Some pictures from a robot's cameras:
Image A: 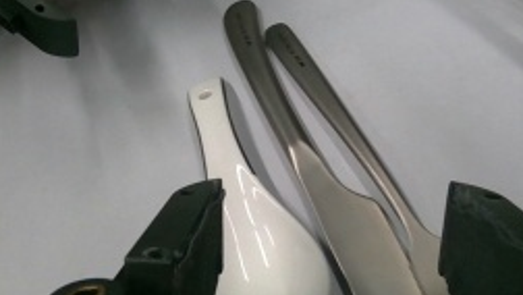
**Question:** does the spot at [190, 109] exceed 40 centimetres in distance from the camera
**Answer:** Nope

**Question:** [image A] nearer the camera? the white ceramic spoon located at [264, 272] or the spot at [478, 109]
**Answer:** The white ceramic spoon located at [264, 272]

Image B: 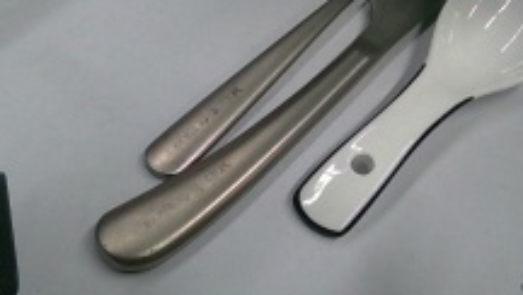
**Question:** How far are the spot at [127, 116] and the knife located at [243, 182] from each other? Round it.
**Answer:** 4 centimetres

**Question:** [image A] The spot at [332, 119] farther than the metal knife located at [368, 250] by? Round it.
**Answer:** 4 centimetres

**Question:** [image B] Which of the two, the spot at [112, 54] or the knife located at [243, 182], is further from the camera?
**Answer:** The spot at [112, 54]

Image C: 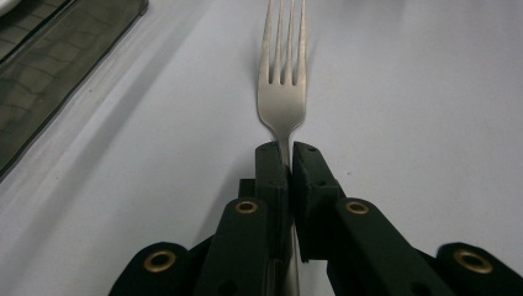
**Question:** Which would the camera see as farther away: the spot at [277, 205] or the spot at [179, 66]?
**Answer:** The spot at [179, 66]

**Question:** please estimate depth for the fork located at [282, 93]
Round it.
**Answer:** 13 centimetres

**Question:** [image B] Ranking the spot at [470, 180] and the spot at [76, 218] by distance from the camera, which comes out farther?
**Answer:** The spot at [470, 180]

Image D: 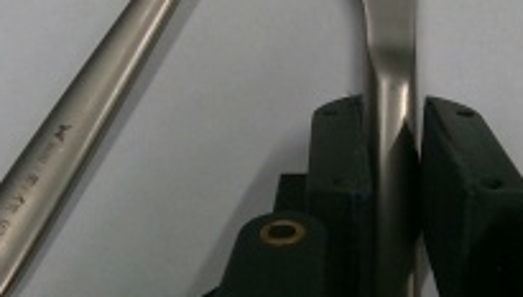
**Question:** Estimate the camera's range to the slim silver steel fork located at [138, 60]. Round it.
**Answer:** 13 centimetres

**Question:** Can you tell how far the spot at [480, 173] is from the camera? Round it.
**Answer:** 7 centimetres

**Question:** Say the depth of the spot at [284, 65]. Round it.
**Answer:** 12 centimetres

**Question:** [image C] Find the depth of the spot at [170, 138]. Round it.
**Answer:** 12 centimetres

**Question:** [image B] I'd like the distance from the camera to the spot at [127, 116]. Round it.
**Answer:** 15 centimetres

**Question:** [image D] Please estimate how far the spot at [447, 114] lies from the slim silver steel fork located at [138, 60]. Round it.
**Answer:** 7 centimetres

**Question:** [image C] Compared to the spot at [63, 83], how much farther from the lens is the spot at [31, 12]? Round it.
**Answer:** 3 centimetres

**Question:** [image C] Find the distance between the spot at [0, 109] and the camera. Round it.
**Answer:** 9 centimetres

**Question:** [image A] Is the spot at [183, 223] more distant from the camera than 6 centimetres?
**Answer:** Yep

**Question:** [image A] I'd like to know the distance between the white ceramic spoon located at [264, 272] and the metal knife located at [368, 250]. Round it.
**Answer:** 3 centimetres

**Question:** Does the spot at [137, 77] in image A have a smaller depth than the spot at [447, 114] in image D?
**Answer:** Nope

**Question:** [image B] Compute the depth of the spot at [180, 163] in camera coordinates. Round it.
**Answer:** 15 centimetres

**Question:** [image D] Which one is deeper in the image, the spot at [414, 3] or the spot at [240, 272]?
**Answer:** The spot at [414, 3]

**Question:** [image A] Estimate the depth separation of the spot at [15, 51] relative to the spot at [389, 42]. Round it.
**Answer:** 8 centimetres

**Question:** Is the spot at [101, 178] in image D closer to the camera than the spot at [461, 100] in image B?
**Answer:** Yep

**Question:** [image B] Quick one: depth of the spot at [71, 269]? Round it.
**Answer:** 12 centimetres

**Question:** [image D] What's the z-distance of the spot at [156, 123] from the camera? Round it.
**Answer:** 12 centimetres

